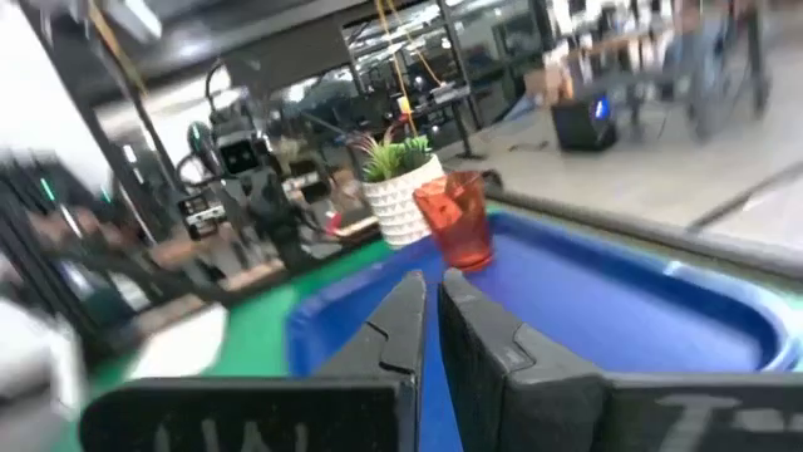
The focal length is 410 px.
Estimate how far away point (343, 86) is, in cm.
457.5
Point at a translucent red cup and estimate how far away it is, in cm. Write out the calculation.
Position in the image: (449, 199)
Endpoints: (432, 236), (484, 210)
Apparent size = sqrt((484 - 432)**2 + (236 - 210)**2) = 58 px
Physical size ~ 8.0 cm
Depth = focal length * physical size / apparent size = 410 * 8.0 / 58 = 56.6 cm
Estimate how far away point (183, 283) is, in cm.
72.3
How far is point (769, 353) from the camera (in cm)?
26.0
